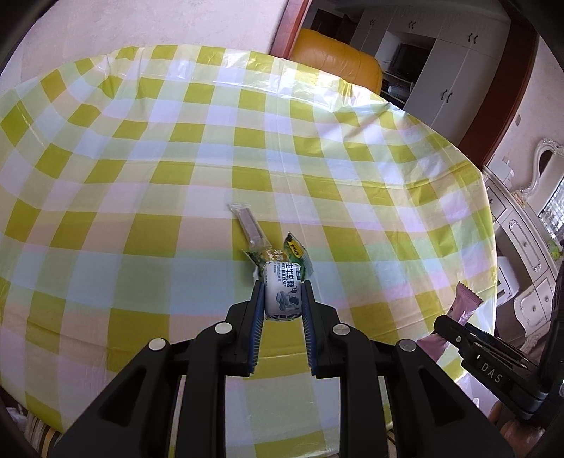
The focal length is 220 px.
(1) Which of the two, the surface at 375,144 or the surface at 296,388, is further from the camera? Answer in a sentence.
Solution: The surface at 375,144 is more distant.
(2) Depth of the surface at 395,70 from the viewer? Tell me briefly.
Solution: Around 83.1 inches.
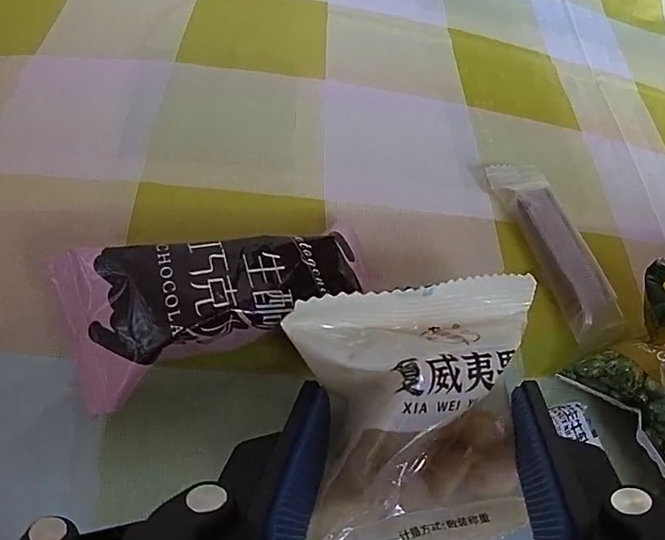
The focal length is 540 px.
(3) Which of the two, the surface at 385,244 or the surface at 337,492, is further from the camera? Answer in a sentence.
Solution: The surface at 385,244 is more distant.
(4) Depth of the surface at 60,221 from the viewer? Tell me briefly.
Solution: Around 5.6 inches.
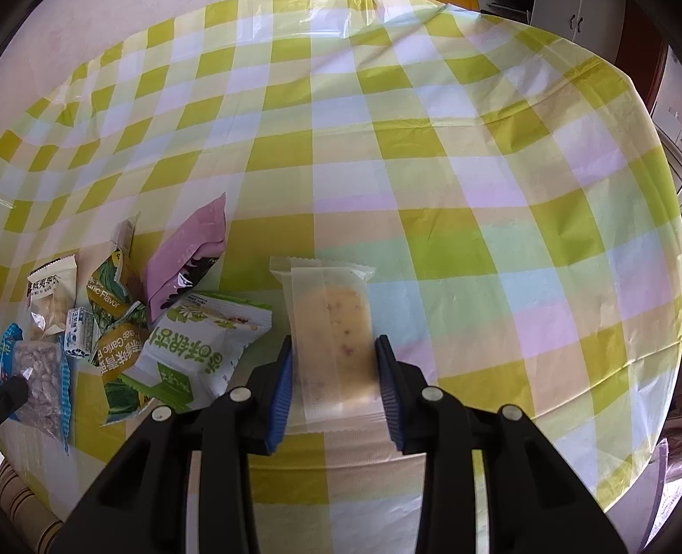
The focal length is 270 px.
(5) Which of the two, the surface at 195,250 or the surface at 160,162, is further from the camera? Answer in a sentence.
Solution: The surface at 160,162 is more distant.
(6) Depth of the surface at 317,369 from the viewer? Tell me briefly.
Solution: Around 4.2 inches.
